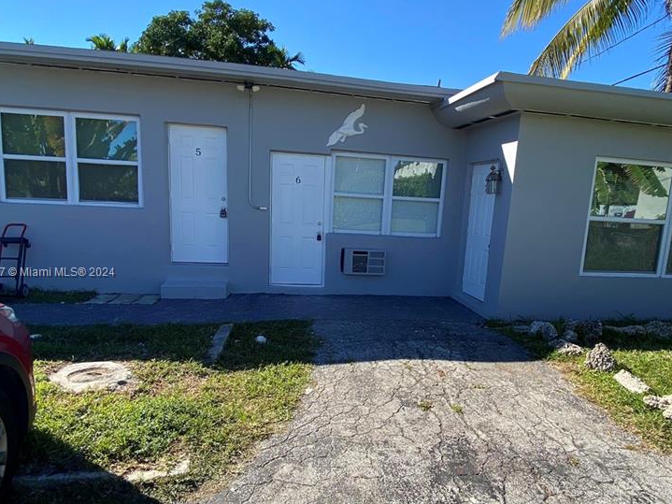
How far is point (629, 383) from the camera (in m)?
4.629
